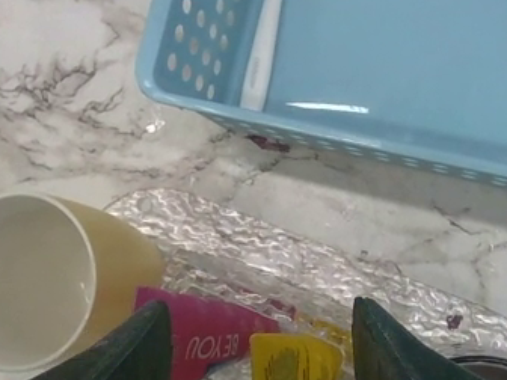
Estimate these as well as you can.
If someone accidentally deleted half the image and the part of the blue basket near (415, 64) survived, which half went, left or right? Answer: left
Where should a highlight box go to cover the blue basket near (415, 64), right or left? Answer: right
